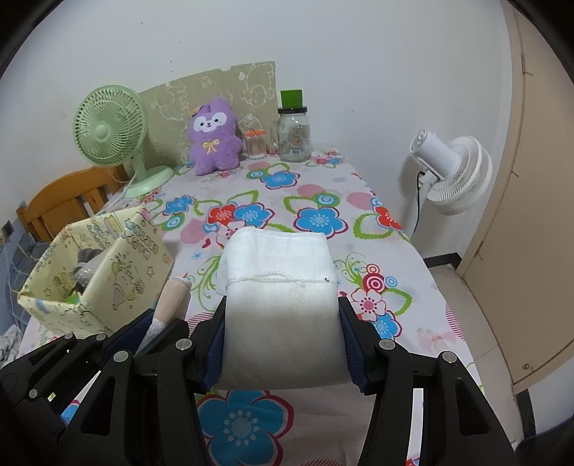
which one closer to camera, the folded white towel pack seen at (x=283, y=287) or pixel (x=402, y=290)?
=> Pretty sure it's the folded white towel pack seen at (x=283, y=287).
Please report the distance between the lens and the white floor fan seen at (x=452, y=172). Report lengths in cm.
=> About 50.6 cm from the camera.
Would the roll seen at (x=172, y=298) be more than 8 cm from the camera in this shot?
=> yes
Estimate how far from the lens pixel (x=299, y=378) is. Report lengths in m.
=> 0.087 m.
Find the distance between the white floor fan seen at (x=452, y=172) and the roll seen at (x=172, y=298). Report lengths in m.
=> Roughly 0.742 m in a straight line.
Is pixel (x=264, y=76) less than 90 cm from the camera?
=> yes
